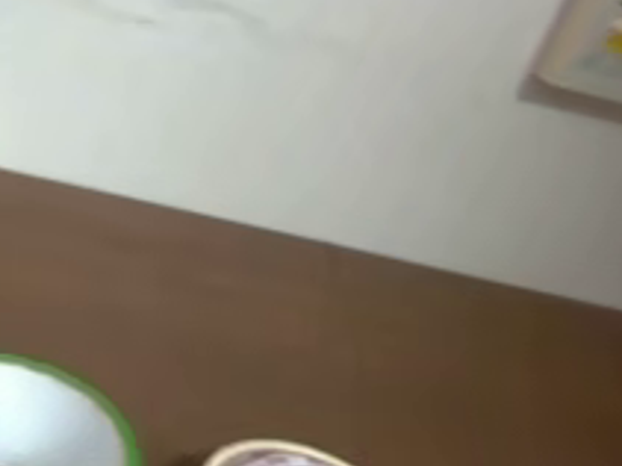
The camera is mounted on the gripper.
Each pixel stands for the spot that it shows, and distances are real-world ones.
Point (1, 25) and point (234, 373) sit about 10.1 inches from each other.
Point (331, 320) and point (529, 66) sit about 8.3 inches from each other.
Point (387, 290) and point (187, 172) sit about 5.9 inches from each other.
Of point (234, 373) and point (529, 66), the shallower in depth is point (234, 373).
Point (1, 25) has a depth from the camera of 22.0 inches.
